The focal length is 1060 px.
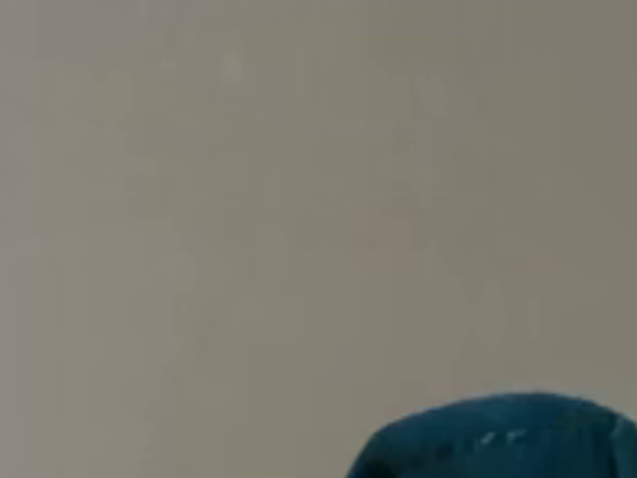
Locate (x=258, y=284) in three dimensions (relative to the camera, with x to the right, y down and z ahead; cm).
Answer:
(-1.7, 1.5, 35.2)

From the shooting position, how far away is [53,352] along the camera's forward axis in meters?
0.37

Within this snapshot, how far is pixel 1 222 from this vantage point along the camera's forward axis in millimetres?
344

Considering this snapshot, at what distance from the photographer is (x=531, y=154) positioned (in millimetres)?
323

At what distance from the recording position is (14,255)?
1.150ft

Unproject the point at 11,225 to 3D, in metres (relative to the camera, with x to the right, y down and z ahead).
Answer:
(-0.089, -0.004, 0.345)

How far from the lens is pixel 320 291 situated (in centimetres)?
35.3

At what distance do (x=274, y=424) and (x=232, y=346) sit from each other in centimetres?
3.7

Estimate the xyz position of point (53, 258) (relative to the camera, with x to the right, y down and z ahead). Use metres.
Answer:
(-0.078, 0.006, 0.351)

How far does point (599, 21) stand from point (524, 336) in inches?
4.51

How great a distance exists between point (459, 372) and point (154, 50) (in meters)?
0.15

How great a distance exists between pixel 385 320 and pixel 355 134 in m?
0.07

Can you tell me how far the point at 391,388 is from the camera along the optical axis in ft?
1.22

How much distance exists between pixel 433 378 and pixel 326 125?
0.336 feet

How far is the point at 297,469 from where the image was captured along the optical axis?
395 mm

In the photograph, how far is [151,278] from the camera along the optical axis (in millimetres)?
353

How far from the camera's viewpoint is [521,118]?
316 mm
